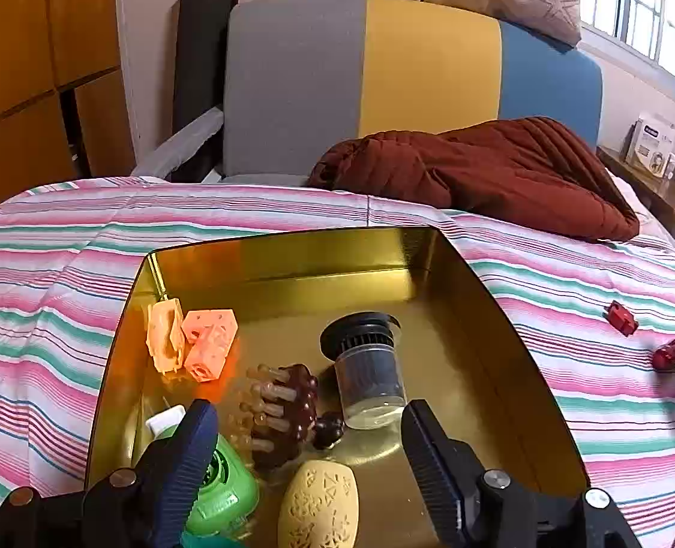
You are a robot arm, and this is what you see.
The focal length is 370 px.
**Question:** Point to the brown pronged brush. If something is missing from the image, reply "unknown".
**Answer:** (x=287, y=410)

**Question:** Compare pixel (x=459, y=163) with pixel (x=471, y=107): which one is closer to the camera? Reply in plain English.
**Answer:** Of pixel (x=459, y=163) and pixel (x=471, y=107), the lower depth value goes to pixel (x=459, y=163).

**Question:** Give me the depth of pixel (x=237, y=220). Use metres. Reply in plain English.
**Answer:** Pixel (x=237, y=220) is at a depth of 0.434 meters.

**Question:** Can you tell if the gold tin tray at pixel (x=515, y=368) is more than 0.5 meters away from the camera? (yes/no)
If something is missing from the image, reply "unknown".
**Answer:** No.

